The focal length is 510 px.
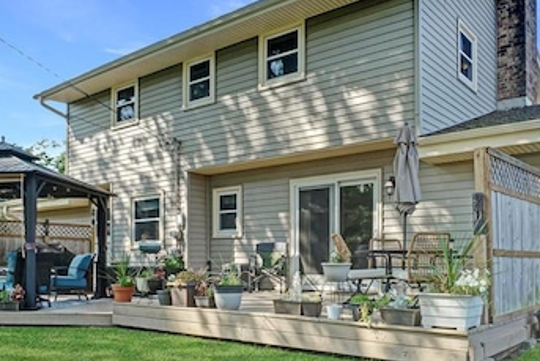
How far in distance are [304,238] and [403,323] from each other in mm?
5206

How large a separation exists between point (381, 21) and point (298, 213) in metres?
3.61

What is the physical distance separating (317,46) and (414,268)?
13.9ft

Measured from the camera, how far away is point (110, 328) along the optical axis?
6.64m

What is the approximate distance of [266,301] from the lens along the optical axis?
7.42m

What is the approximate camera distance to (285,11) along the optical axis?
9054 mm

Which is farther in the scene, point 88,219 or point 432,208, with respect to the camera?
point 88,219

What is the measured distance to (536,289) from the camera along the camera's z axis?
5.92m

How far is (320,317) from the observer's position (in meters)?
5.11

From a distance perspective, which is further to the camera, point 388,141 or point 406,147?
point 388,141

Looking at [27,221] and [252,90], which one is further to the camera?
[252,90]

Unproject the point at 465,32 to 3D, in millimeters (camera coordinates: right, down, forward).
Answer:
(3421, -2555, 9418)

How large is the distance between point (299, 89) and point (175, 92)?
3377 millimetres

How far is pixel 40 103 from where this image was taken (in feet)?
44.6

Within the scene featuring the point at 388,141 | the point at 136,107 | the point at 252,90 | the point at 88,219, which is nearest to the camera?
the point at 388,141

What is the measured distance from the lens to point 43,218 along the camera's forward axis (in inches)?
661

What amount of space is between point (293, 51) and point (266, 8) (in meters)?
0.87

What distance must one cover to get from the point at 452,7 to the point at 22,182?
7350mm

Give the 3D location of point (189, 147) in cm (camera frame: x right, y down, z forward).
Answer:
(-168, -66, 1087)

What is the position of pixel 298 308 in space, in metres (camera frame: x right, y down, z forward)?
(0.30, 1.34, 5.27)

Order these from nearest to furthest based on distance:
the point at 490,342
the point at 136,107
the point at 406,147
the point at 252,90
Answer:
the point at 490,342, the point at 406,147, the point at 252,90, the point at 136,107

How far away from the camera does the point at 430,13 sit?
8260 millimetres

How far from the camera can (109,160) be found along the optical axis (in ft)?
41.7
